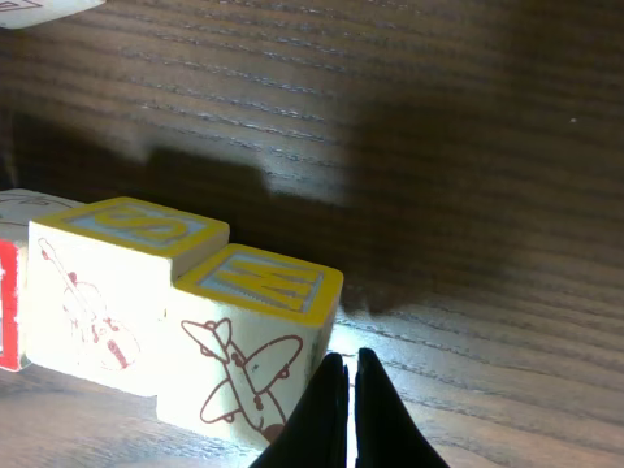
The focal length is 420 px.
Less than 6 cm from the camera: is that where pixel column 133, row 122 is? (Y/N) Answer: N.
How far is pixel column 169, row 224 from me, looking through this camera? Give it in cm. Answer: Estimated at 9.6 cm.
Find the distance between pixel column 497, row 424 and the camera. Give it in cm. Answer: Looks like 11.1 cm.
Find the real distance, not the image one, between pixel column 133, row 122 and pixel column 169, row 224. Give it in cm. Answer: That's roughly 2.9 cm.
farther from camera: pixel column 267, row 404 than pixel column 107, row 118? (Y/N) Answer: N.
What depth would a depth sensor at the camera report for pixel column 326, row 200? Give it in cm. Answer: Roughly 10.3 cm.
